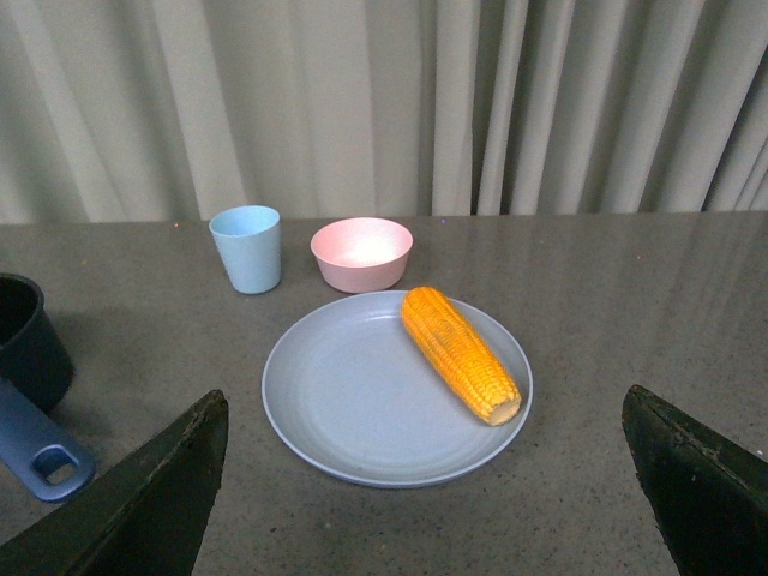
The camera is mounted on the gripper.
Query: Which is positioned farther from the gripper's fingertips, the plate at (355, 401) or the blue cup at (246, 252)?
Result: the blue cup
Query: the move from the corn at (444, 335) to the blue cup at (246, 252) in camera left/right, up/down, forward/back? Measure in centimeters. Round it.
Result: left: 20 cm; up: 8 cm; forward: 10 cm
